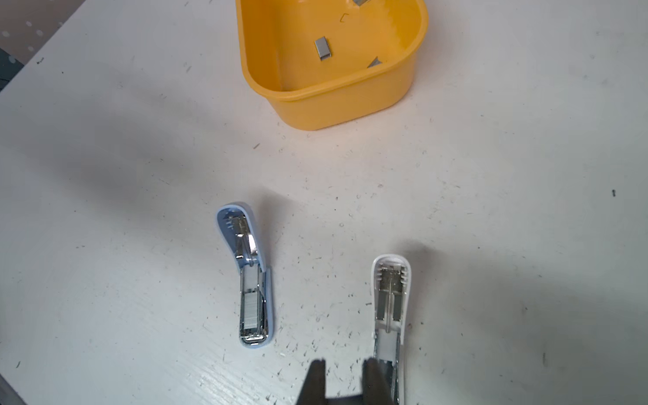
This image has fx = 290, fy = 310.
Q: If I'm looking through this camera, how far away is point <209, 200>?
A. 14.6 cm B. 21.0 cm C. 43.3 cm D. 30.2 cm
A: D
Q: So how far away from us is point <432, 233> in this picture?
A. 48.6 cm B. 23.6 cm
A: B
Q: From this vantage point, how far off is point <176, 179>?
A. 6.4 cm B. 11.0 cm C. 32.2 cm D. 18.8 cm
A: C
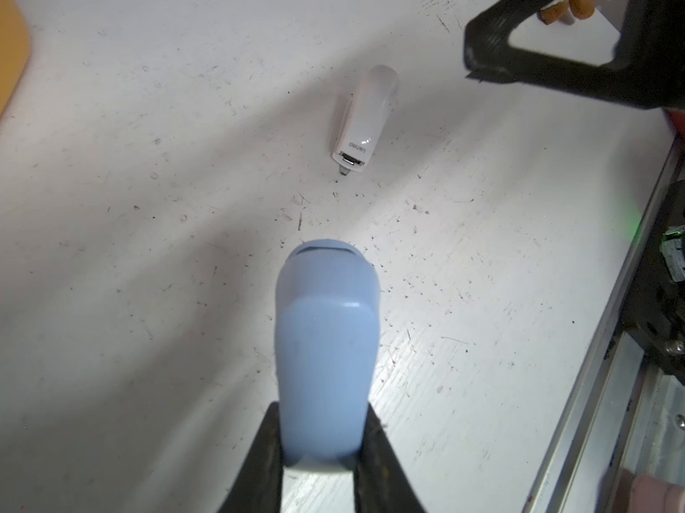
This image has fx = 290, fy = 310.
Q: If I'm looking through this camera, how far away is point <633, 202>?
A. 30.2 cm B. 14.0 cm
A: A
Q: So how far away from us is point <136, 469> in this picture?
A. 17.9 cm B. 12.2 cm
A: B
Q: From this vantage point, how far off is point <4, 284>?
A. 12.0 cm B. 25.8 cm C. 17.6 cm D. 37.9 cm
A: A
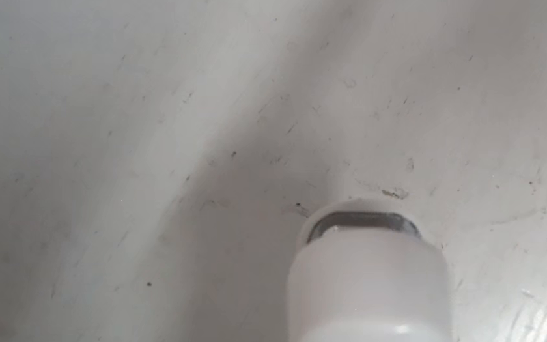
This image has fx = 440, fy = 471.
Q: If I'm looking through this camera, how far away is point <161, 72>?
A. 33.4 cm B. 15.6 cm
A: B
Q: So how far away from us is point <155, 88> in this picture?
A. 4.9 cm B. 15.5 cm C. 7.2 cm D. 10.6 cm
A: B
Q: From this vantage point, how far off is point <165, 178>?
A. 14.9 cm B. 28.2 cm
A: A
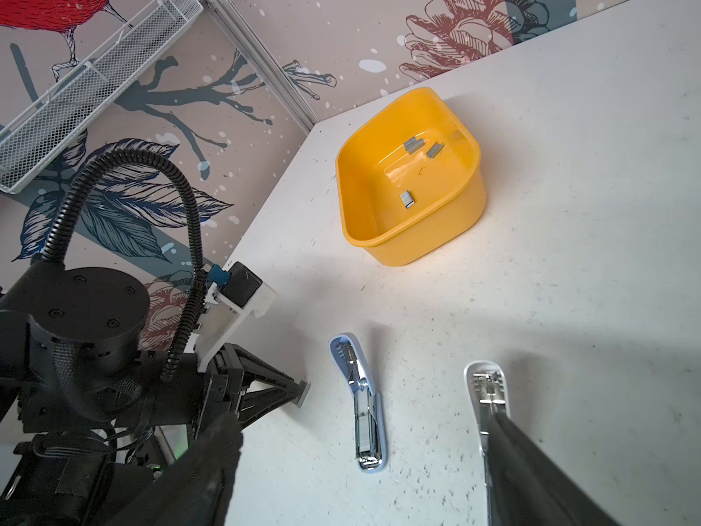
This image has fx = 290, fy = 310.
Q: If I'm looking through this camera, how far away is point <579, 180>?
A. 52.2 cm B. 13.6 cm C. 26.6 cm
A: C
Q: So how far away from us is point <22, 395> in this picture?
A. 19.9 cm B. 37.0 cm
A: A
Q: From this vantage point, how far off is point <477, 127>?
A. 130.3 cm B. 39.2 cm C. 71.5 cm
A: B
